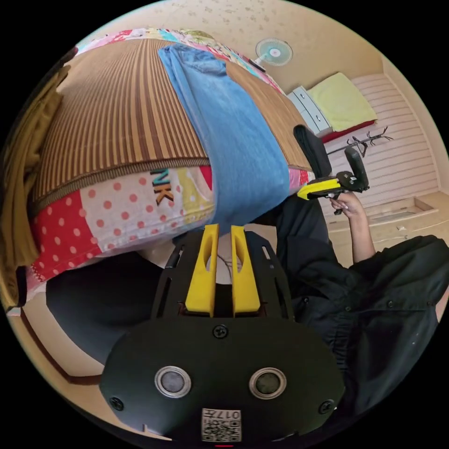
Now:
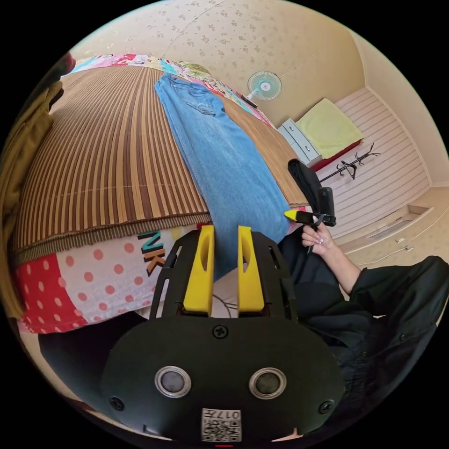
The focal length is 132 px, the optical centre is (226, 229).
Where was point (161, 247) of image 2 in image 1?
[168, 182]
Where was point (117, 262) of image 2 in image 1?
[132, 192]
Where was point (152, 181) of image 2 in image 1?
[162, 132]
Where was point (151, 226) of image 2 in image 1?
[162, 164]
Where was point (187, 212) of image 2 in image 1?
[191, 156]
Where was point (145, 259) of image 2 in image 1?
[155, 191]
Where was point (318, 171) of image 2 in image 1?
[328, 142]
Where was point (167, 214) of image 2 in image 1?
[174, 156]
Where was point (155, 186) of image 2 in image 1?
[165, 136]
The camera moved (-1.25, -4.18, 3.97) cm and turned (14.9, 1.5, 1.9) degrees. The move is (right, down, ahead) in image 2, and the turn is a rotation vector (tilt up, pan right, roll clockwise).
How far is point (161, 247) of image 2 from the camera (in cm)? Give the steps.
Match in image 1: (168, 182)
Lens distortion: too large to triangulate
Estimated depth ≈ 15.1 cm
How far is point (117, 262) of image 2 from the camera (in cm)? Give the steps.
Match in image 1: (132, 192)
Lens distortion: too large to triangulate
Estimated depth ≈ 11.1 cm
